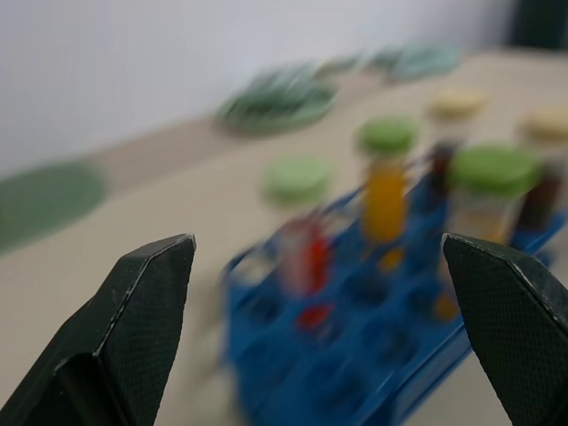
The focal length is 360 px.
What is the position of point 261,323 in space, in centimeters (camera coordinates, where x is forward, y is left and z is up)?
(19.8, 1.3, -6.1)

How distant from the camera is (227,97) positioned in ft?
2.19

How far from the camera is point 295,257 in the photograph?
7.81 inches

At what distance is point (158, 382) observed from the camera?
0.244 ft

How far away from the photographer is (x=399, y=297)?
0.20 meters

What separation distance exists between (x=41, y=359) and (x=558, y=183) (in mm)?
255

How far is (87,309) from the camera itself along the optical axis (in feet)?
0.21

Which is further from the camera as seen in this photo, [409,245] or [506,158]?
[409,245]

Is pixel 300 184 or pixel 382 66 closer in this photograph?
pixel 300 184

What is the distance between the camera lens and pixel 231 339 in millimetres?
192

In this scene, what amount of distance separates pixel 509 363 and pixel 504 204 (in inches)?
4.47

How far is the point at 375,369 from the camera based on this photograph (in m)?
0.17

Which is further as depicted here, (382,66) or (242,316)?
(382,66)

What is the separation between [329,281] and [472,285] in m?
0.13

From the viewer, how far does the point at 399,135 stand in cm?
20.1

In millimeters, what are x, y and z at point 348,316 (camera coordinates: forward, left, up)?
(193, -34, -56)

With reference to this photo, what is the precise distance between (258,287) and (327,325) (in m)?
0.05

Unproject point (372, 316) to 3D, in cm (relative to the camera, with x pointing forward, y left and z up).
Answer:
(19.0, -4.7, -5.5)

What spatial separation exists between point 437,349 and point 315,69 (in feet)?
1.63

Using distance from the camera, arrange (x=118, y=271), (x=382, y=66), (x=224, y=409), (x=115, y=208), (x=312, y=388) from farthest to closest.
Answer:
(x=382, y=66) → (x=115, y=208) → (x=224, y=409) → (x=312, y=388) → (x=118, y=271)

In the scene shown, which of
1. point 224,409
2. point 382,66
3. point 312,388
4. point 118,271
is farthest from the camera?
point 382,66

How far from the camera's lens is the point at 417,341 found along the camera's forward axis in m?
0.17

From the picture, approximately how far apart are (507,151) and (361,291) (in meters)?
0.10
